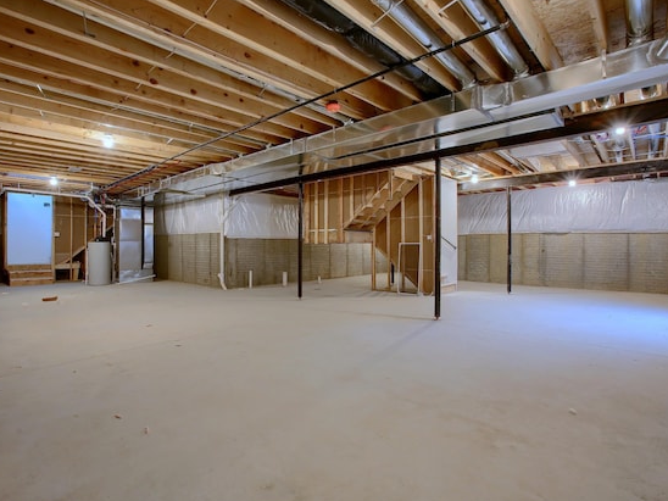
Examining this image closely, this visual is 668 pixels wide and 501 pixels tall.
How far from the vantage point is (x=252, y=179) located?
21.7 ft

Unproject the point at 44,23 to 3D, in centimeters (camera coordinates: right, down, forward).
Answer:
(-193, -151, 237)

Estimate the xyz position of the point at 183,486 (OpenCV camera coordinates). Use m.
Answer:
(-0.62, 0.97, 1.47)

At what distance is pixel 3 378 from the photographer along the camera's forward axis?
2.66 metres

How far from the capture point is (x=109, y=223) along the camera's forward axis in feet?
34.0

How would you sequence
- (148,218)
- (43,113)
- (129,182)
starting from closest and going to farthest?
(43,113) → (129,182) → (148,218)

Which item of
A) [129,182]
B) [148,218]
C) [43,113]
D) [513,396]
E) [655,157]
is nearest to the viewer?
[513,396]

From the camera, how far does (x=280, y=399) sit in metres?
2.28

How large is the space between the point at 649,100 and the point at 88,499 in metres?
4.73

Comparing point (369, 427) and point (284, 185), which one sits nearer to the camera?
point (369, 427)

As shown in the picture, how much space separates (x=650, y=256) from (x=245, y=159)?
7.99 m

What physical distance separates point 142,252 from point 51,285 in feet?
6.79

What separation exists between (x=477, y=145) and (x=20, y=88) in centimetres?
475

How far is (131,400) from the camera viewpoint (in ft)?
7.47

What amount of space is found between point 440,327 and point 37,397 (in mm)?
3727

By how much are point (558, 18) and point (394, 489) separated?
303 cm

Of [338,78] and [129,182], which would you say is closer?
[338,78]

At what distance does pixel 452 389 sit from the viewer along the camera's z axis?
2451mm

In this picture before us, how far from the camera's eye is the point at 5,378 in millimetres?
2661

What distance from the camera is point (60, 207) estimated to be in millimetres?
9510

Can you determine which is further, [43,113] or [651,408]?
[43,113]

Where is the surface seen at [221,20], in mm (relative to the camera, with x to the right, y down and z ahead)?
(-751, -1534, 2372)

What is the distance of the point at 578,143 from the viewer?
498 cm
